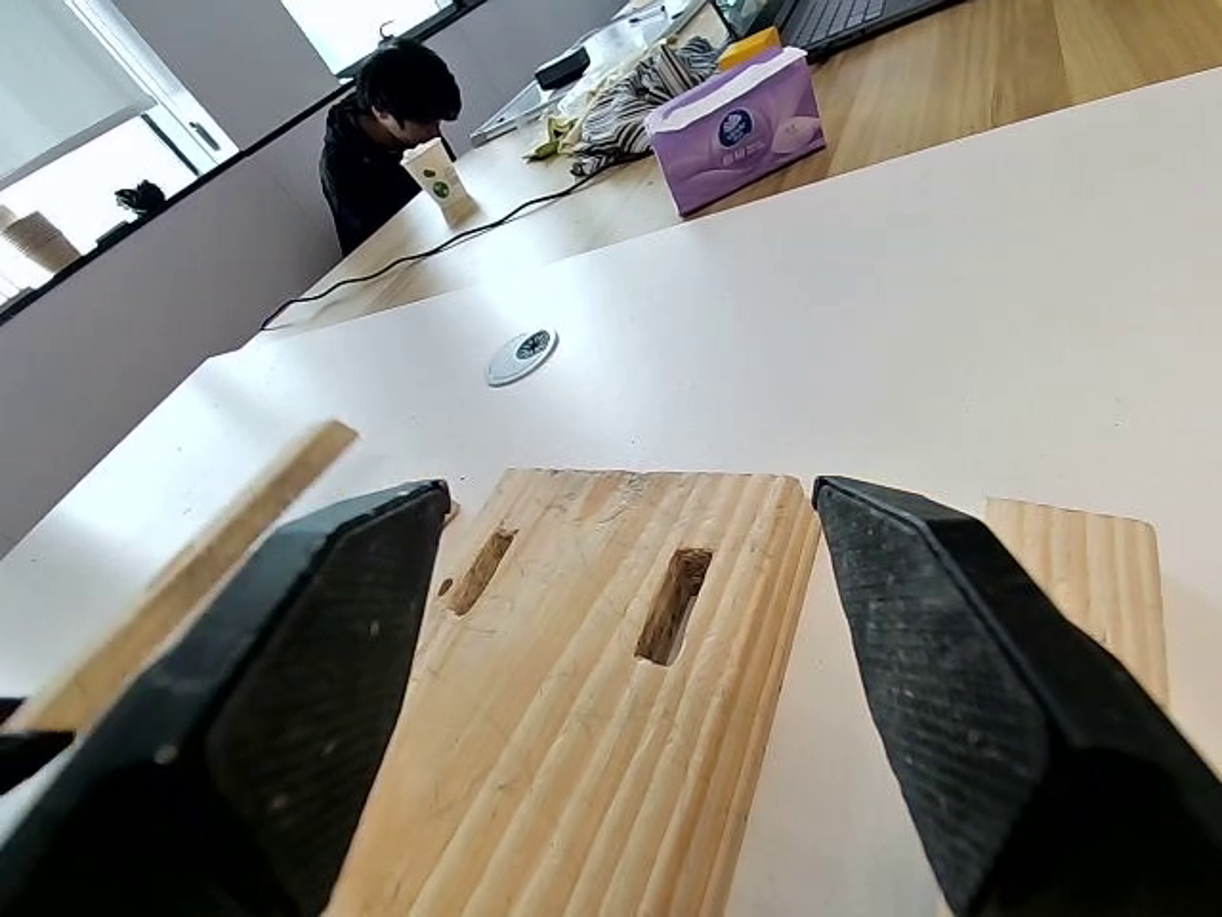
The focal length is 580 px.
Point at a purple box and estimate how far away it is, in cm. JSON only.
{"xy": [745, 123], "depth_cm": 42.5}
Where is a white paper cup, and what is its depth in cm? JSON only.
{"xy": [426, 161], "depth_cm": 92.0}
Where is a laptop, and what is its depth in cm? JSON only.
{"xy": [821, 27], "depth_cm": 61.3}
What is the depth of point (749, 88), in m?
0.413
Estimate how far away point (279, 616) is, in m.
0.061
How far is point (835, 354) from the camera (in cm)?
25.4
